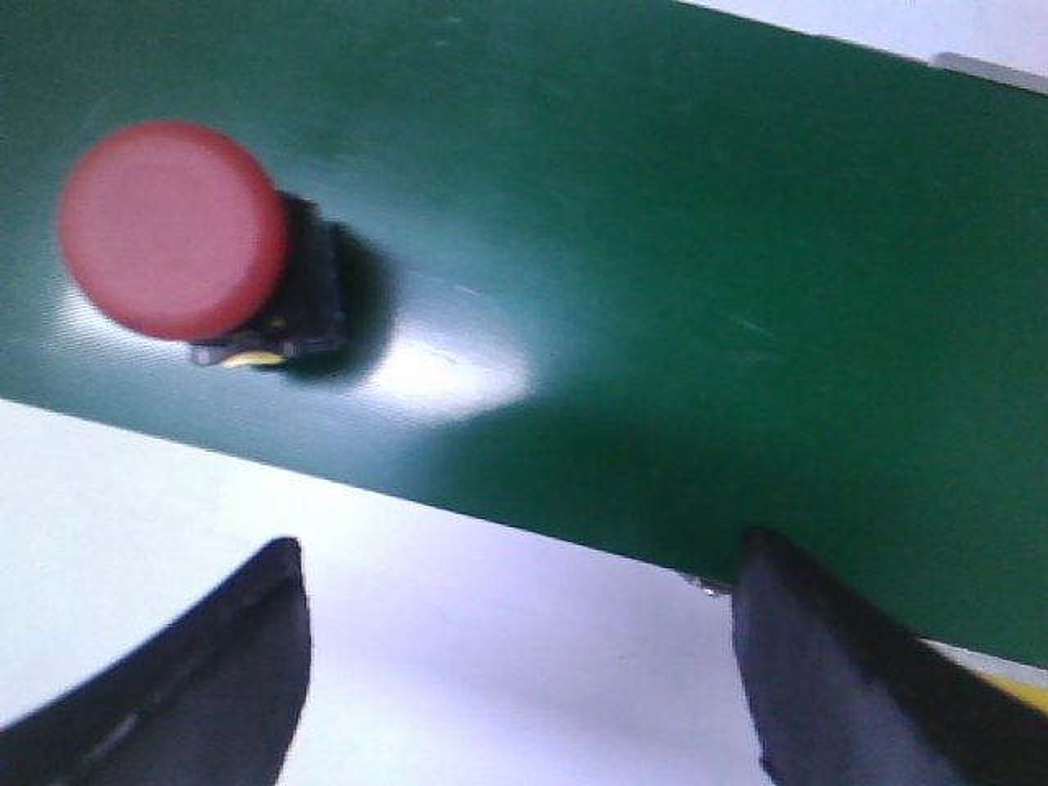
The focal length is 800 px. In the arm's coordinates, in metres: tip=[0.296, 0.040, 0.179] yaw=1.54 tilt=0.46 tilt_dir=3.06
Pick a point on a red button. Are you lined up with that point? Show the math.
Red button: at (172, 233)
Going straight down, the gripper lands at: (528, 534)
Offset right in the image ~ -0.058 m
Offset up in the image ~ 0.058 m
Image right, in the arm's axes = (cos(yaw), sin(yaw)) = (cos(1.54), sin(1.54)) = (0.031, 1.000)
Image up, in the arm's axes = (-sin(yaw), cos(yaw)) = (-1.000, 0.031)
Move = offset right * image right + offset up * image up = -0.058 * (0.031, 1.000) + 0.058 * (-1.000, 0.031) = (-0.060, -0.056) m
Goal = tip + move = (0.296, 0.040) + (-0.060, -0.056) = (0.236, -0.016) m
Length of the move = sqrt((-0.060)**2 + (-0.056)**2) = 0.082 m
Lined up (within 0.02 m)? 0.082 >= 0.02, so no
